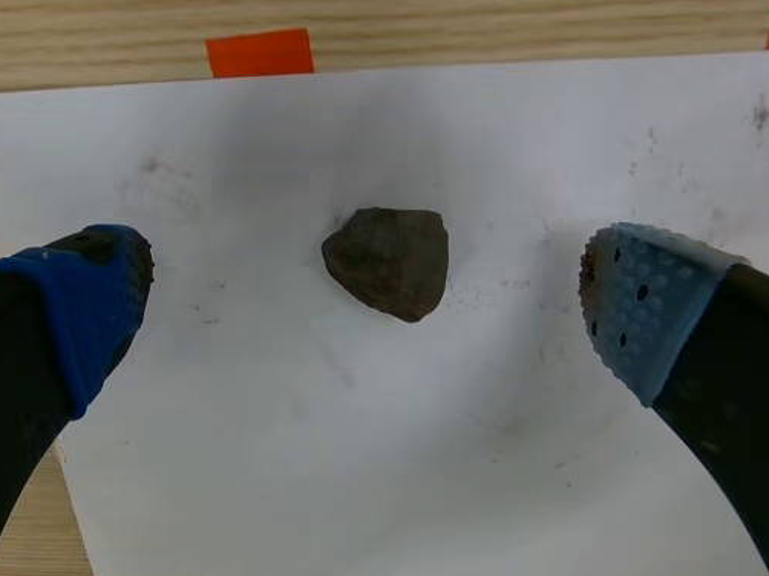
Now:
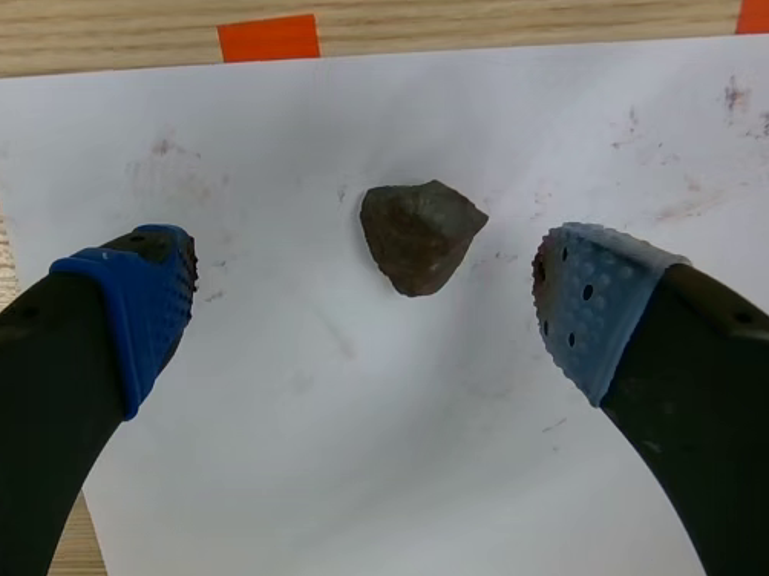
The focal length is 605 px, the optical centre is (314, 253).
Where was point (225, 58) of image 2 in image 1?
[215, 74]
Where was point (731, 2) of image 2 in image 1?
[761, 15]
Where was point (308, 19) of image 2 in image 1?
[301, 33]
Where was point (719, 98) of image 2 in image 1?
[747, 118]
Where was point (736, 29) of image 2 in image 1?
[766, 44]
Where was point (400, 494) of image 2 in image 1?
[401, 525]
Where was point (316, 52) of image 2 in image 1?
[310, 67]
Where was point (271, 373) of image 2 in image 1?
[266, 398]
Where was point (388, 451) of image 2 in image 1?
[388, 481]
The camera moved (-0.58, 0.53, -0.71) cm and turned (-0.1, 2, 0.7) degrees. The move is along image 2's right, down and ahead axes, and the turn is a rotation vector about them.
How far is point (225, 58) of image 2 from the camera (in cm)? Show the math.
Match in image 1: (215, 74)
Lens distortion: small
Corrected for the turn = (215, 74) rotated by (0.1, -2, -0.7) degrees = (191, 73)
Shift in x = 191 - 225 = -34 px
Pixels from centre = 191 - 314 = -123 px
Depth = (focal length * move right - pixels from centre * move ahead) / shift = (605 * (-0.58) - (-123) * (-0.71)) / (-34) = (-350.9 - 87.33) / (-34) = -438.23 / (-34) = 12.9 cm
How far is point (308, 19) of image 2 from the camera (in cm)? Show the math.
Match in image 1: (301, 33)
Lens distortion: small
Corrected for the turn = (301, 33) rotated by (0.1, -2, -0.7) degrees = (277, 32)
Shift in x = 277 - 308 = -31 px
Pixels from centre = 277 - 314 = -37 px
Depth = (focal length * move right - pixels from centre * move ahead) / shift = (605 * (-0.58) - (-37) * (-0.71)) / (-31) = (-350.9 - 26.27) / (-31) = -377.17 / (-31) = 12.2 cm
